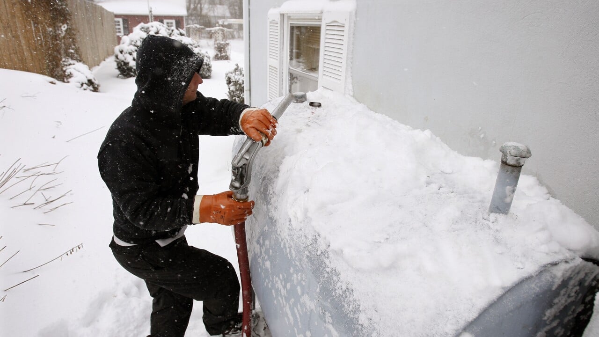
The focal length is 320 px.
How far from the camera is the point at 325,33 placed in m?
3.22

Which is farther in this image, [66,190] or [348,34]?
[66,190]

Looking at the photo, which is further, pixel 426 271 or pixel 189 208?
pixel 189 208

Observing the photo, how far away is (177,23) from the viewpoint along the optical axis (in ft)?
97.5

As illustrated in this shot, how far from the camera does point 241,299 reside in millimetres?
2756

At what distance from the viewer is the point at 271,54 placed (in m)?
5.01

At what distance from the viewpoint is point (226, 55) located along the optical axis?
2080 centimetres

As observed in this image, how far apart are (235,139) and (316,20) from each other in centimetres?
209

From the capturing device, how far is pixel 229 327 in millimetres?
2137

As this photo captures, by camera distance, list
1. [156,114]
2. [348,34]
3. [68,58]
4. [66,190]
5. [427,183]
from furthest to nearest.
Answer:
[68,58], [66,190], [348,34], [156,114], [427,183]

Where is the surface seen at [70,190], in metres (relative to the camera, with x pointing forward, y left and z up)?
(4.15, 2.95, -0.28)

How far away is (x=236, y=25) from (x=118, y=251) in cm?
3923

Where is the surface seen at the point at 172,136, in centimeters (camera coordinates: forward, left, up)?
(173, 68, 17)

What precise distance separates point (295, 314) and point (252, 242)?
0.62 metres

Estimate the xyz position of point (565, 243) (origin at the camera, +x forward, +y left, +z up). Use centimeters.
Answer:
(103, -85, -24)

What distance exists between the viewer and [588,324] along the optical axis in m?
1.03

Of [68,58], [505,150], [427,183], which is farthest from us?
[68,58]

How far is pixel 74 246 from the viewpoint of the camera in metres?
3.12

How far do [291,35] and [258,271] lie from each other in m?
3.62

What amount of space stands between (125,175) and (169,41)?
708 millimetres

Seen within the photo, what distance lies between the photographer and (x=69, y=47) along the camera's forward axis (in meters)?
9.76

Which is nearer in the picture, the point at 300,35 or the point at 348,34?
the point at 348,34

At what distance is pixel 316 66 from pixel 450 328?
138 inches
